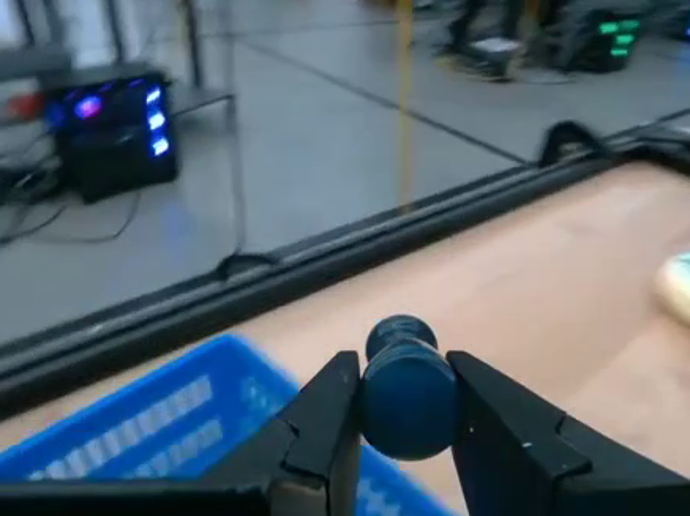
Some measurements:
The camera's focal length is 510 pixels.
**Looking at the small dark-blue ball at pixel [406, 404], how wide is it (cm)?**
About 1.7 cm

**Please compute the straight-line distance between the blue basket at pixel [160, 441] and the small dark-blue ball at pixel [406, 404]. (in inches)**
About 6.6 in

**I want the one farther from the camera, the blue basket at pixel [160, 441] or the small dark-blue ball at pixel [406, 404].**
The blue basket

